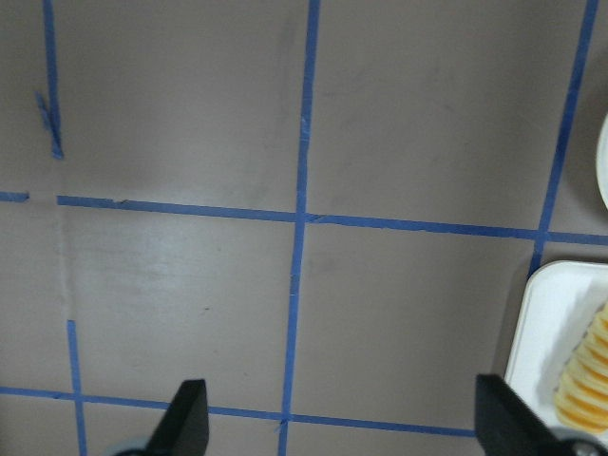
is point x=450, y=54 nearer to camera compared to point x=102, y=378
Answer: Yes
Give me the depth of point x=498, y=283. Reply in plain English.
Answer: About 45.0 cm from the camera.
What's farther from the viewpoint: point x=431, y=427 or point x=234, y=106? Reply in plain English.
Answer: It would be point x=431, y=427.
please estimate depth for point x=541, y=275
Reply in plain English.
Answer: That's 44.2 cm.
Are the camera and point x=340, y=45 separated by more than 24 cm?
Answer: Yes
